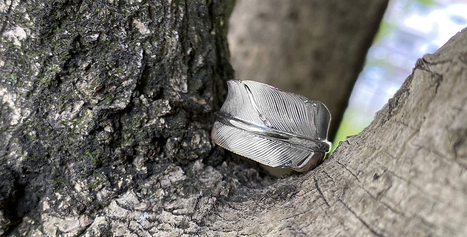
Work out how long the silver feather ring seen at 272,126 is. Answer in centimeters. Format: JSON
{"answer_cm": 2.1}
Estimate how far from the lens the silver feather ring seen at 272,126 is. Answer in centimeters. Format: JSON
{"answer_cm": 8.6}
